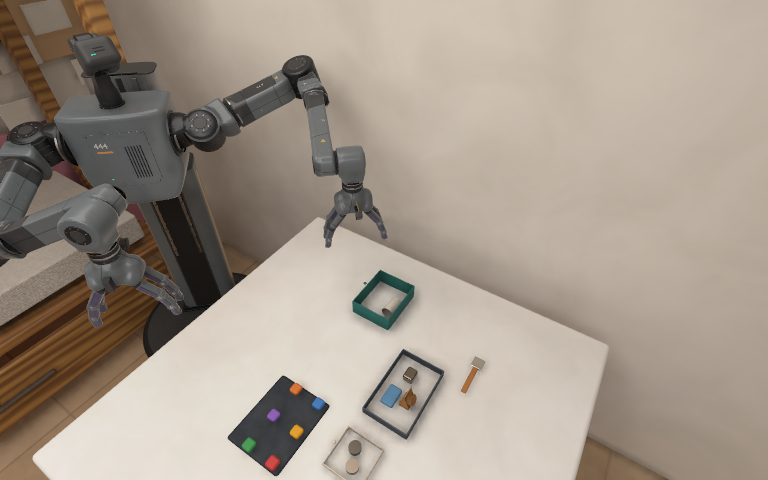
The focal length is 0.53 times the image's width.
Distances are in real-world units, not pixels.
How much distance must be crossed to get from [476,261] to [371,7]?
939 mm

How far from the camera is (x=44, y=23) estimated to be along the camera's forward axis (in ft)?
6.537

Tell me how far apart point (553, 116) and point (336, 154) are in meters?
0.599

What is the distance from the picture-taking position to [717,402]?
1380 millimetres

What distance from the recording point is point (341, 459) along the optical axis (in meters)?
1.052

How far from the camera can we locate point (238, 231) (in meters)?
2.524

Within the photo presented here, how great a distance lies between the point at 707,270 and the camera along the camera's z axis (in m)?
1.153

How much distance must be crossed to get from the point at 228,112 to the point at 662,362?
1629 millimetres

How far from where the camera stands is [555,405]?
3.827ft

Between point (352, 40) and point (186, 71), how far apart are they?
0.982 m

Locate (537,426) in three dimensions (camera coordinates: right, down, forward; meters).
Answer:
(0.412, 0.501, 1.122)

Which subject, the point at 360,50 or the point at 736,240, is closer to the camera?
the point at 736,240

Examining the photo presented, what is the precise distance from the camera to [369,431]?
110.5cm

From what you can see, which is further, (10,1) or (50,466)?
(10,1)

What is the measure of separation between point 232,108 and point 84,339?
134.7cm

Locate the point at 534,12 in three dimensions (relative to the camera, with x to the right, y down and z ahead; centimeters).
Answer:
(36.8, -55.6, 102.2)

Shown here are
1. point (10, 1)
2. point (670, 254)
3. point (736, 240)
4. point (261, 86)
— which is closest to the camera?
point (736, 240)

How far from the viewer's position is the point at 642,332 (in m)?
1.382

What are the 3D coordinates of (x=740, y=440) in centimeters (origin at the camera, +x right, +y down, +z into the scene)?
(120.9, 68.0, 141.8)

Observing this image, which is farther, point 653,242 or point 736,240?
point 653,242

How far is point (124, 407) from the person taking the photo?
3.745ft

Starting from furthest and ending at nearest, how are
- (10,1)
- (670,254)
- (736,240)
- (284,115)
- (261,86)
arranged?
(10,1), (284,115), (261,86), (670,254), (736,240)

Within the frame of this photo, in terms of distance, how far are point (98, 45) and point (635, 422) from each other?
2.167 meters
